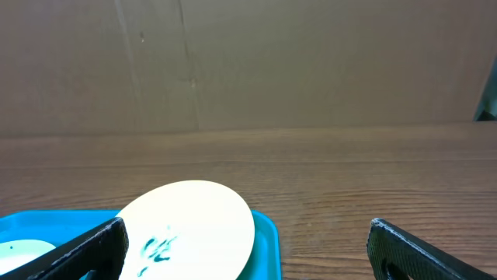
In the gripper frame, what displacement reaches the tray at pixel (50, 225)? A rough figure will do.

0.29 m left; 0.19 m down; 0.20 m forward

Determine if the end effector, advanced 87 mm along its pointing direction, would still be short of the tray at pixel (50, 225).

yes

